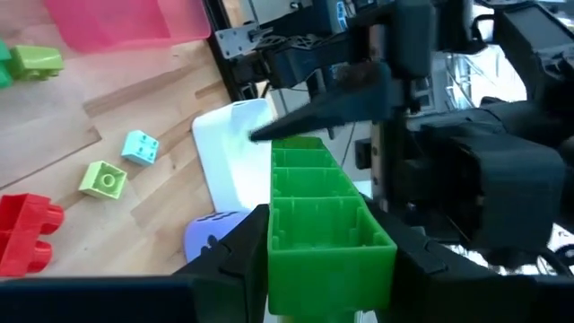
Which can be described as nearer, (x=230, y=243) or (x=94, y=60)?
(x=230, y=243)

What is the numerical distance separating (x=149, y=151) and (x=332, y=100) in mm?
284

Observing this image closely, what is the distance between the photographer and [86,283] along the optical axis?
35mm

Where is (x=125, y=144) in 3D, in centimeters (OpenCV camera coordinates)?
(-20.0, -2.4, 35.1)

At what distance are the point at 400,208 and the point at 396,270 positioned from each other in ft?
0.39

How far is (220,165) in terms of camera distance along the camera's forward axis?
457 millimetres

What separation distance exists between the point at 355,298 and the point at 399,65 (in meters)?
0.12

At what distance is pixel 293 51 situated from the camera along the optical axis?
0.48m

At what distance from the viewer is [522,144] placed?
0.13 m

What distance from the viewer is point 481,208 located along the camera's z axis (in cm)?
13.0

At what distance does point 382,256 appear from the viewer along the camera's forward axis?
2.75 inches

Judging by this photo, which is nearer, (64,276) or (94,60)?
(64,276)

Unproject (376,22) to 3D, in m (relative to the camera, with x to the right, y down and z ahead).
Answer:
(0.048, -0.079, 0.161)

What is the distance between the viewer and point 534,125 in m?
0.18

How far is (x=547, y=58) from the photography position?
213 mm

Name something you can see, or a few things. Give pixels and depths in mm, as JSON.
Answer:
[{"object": "block", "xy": [324, 223], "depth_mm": 93}]

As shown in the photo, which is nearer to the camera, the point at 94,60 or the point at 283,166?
the point at 283,166

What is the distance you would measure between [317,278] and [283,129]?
99 millimetres
